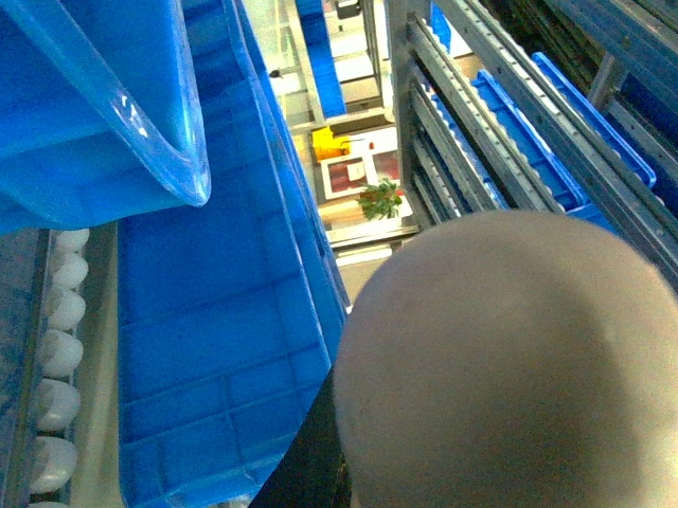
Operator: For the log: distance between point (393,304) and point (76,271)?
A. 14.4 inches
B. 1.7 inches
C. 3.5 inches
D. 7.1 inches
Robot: A. 14.4 inches
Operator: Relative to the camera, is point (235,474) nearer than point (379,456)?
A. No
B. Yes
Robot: A. No
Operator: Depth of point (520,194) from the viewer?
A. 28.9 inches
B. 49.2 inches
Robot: A. 28.9 inches
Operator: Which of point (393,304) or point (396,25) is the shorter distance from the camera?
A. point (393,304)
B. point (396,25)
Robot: A. point (393,304)
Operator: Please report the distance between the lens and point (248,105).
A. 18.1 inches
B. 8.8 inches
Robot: A. 18.1 inches
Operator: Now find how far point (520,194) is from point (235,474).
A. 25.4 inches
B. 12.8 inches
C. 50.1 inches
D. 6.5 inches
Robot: A. 25.4 inches
